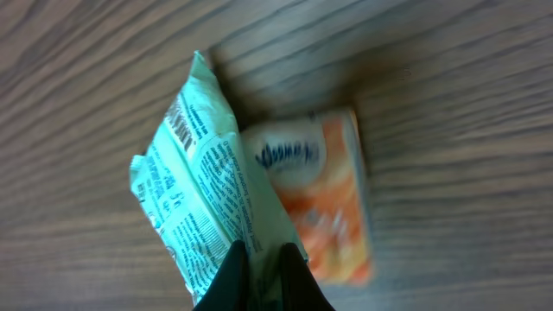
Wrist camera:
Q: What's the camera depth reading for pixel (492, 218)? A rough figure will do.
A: 133 mm.
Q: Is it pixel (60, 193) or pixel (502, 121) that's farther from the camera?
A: Pixel (60, 193).
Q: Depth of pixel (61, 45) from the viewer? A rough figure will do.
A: 145 mm.
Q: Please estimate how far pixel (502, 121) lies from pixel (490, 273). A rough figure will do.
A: 82 mm.
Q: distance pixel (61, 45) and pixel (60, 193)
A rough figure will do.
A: 99 mm.
